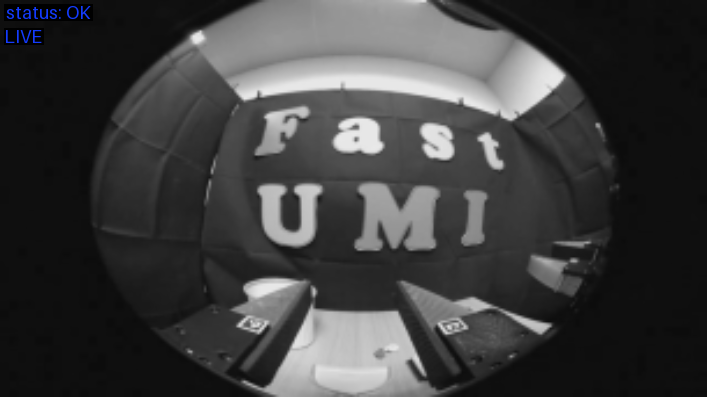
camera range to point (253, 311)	6.6 cm
